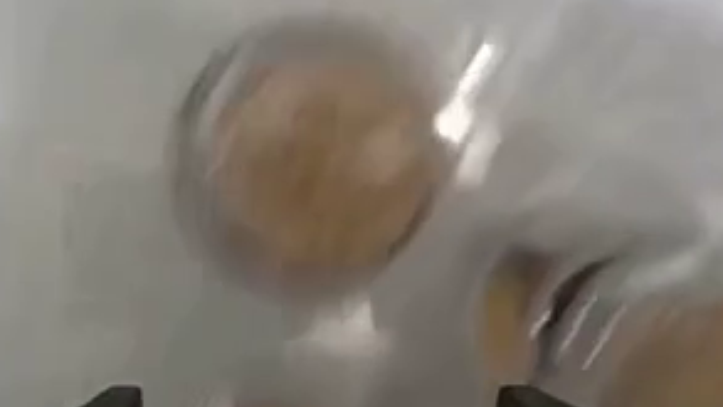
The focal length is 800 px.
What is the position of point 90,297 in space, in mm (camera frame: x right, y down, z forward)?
(-63, 22, 178)

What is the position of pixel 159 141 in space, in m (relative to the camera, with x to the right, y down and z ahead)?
(-0.045, -0.014, 0.176)

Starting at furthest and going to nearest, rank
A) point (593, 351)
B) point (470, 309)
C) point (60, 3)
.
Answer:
point (470, 309), point (60, 3), point (593, 351)

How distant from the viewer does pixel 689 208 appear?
194 millimetres

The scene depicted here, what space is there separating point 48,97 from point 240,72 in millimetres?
43

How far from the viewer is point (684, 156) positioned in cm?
19.2

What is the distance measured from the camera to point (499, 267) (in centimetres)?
18.9

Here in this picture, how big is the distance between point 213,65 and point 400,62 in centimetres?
4.1

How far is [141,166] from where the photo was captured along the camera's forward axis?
6.93 inches

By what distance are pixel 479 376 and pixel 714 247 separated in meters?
0.061

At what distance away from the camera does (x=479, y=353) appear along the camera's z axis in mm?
192

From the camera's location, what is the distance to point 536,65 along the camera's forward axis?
185 millimetres

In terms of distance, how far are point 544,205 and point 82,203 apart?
105 mm

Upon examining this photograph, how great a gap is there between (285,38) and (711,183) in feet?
0.334

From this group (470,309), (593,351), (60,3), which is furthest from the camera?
(470,309)

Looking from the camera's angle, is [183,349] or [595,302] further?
[183,349]

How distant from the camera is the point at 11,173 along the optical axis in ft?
0.565

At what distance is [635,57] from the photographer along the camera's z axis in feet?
0.617

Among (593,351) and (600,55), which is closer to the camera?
(593,351)

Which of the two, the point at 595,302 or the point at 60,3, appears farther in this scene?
the point at 60,3

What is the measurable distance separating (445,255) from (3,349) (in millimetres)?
105

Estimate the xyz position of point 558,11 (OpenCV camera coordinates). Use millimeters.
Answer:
(42, -41, 184)

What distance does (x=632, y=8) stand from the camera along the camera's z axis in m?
0.187
